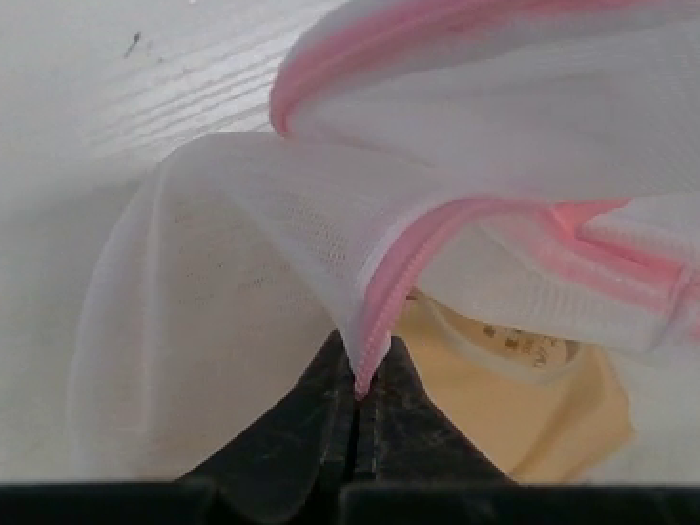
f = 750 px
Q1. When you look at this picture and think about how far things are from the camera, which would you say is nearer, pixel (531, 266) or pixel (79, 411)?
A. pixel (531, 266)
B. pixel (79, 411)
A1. A.

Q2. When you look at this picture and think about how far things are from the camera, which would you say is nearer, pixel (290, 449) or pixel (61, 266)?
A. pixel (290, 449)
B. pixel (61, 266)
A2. A.

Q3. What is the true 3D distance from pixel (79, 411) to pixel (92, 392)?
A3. 0.7 centimeters

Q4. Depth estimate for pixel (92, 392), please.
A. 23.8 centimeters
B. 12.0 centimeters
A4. A.

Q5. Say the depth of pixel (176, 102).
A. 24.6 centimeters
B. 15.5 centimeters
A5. A.

